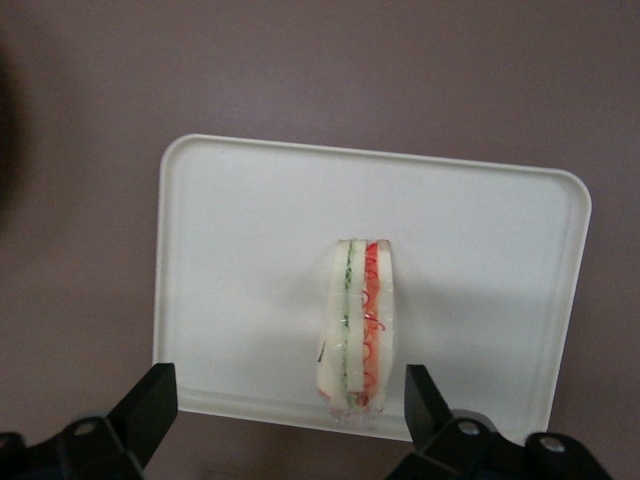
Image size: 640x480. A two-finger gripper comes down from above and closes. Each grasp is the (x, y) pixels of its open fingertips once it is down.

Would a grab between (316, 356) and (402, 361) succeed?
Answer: Yes

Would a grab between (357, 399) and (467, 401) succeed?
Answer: No

